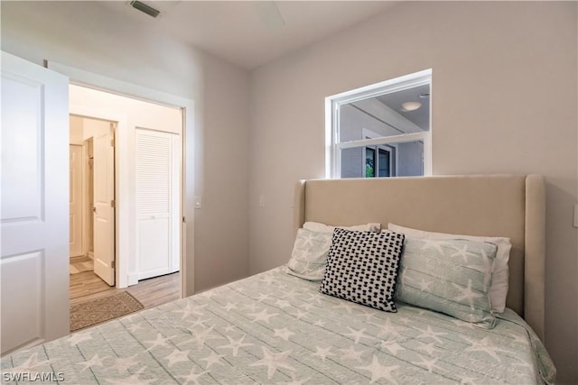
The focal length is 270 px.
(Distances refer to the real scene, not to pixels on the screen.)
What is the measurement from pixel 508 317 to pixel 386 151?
138cm

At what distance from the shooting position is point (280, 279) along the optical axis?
1.92 meters

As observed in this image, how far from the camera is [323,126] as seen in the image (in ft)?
8.35

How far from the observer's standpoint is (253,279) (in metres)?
1.90

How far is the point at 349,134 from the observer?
254cm

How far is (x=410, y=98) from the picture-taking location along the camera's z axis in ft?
7.11

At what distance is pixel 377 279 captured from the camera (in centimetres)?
148

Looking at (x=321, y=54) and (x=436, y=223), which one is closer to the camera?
(x=436, y=223)

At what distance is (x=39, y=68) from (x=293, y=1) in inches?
70.9

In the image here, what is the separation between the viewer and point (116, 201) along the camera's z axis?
10.9 ft

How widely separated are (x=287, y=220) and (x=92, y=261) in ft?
12.6

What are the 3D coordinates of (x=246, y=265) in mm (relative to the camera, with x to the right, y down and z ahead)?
(-521, 889, 3254)

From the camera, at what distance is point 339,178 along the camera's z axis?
243 centimetres

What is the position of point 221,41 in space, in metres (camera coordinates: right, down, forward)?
(-0.66, -1.49, 2.62)

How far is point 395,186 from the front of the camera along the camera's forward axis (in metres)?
1.97

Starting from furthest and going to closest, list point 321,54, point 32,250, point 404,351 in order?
point 321,54 → point 32,250 → point 404,351

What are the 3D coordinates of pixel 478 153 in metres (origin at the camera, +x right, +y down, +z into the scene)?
(1.24, -0.25, 1.76)

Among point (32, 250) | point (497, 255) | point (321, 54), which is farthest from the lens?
point (321, 54)

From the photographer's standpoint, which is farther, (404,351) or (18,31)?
(18,31)

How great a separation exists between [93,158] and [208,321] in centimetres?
391

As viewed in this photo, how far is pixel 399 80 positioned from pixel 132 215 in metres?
3.38

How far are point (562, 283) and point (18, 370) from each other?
2.55 metres

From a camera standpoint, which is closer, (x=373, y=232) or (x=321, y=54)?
(x=373, y=232)
